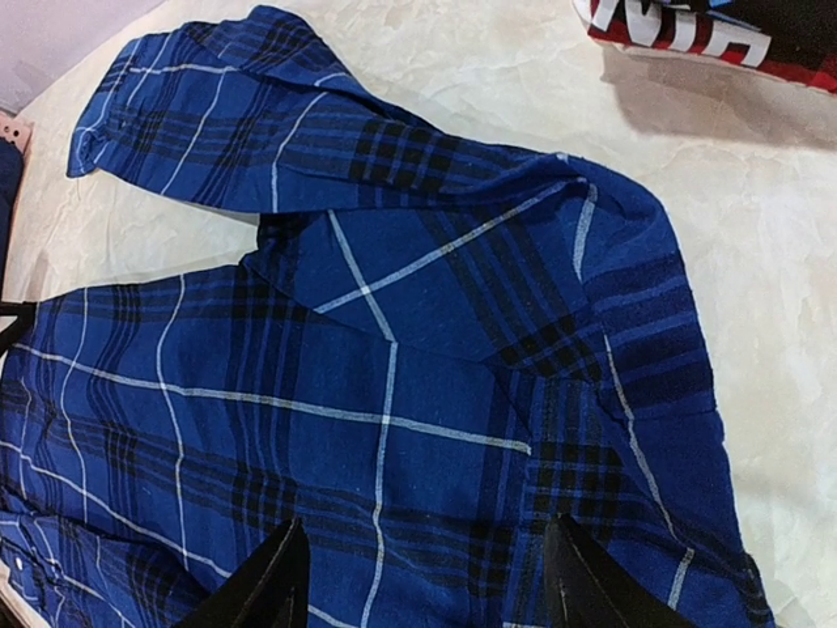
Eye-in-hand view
Operator check: the navy garment seen at (451, 353) left or right of TCP? Tell me briefly. Answer: Right, as far as I can tell.
Estimate the camera's range to the navy garment seen at (451, 353). Report lengths in centimeters. Tell me briefly. Answer: Estimated at 17.4 centimeters.
